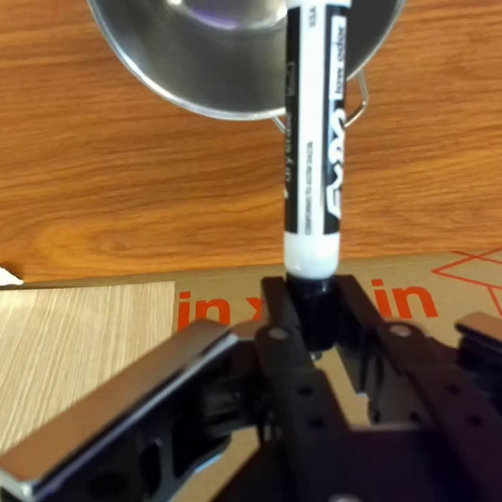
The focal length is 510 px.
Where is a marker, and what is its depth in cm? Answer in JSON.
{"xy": [302, 252], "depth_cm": 15.7}
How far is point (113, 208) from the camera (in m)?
0.304
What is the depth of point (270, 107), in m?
0.181
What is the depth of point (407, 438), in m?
0.090
